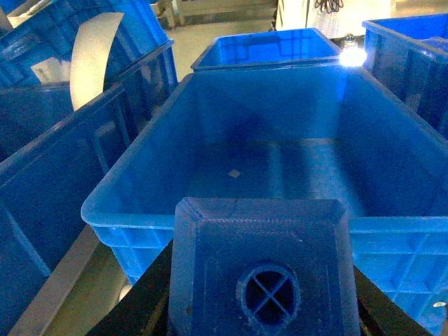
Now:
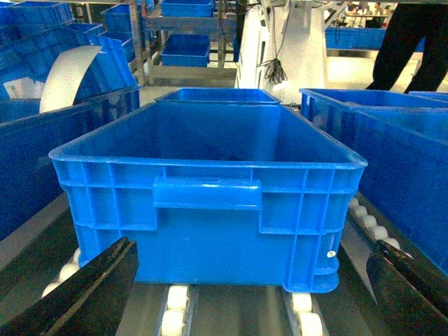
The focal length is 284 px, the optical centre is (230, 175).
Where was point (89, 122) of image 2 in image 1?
[124, 106]
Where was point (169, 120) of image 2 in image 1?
[211, 93]
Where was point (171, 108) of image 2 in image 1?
[211, 79]
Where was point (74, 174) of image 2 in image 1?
[115, 235]
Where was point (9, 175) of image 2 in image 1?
[52, 195]
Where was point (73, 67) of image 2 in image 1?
[96, 44]
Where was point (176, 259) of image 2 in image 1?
hidden
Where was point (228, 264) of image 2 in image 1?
hidden
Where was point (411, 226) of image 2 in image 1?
out of view
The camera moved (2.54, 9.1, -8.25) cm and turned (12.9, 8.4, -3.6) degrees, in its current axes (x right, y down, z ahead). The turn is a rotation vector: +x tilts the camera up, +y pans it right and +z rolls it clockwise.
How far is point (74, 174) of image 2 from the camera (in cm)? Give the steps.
Match in image 1: (115, 235)
Lens distortion: small
With the camera's turn undone = (115, 235) rotated by (-12.9, -8.4, 3.6) degrees = (45, 304)
Parallax in y = 304 - 174 = 130 px
Pixels from centre = 304 - 175 = 129 px
Depth = (focal length * move down - pixels from centre * move ahead) / parallax = (284 * 9.1 - 129 * (-8.25)) / 130 = (2584.4 - (-1064.25)) / 130 = 3648.65 / 130 = 28.1 cm
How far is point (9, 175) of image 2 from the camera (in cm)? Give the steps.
Match in image 1: (52, 195)
Lens distortion: small
With the camera's turn undone = (52, 195) rotated by (-12.9, -8.4, 3.6) degrees = (-25, 253)
Parallax in y = 253 - 175 = 78 px
Pixels from centre = 253 - 175 = 78 px
Depth = (focal length * move down - pixels from centre * move ahead) / parallax = (284 * 9.1 - 78 * (-8.25)) / 78 = (2584.4 - (-643.5)) / 78 = 3227.9 / 78 = 41.4 cm
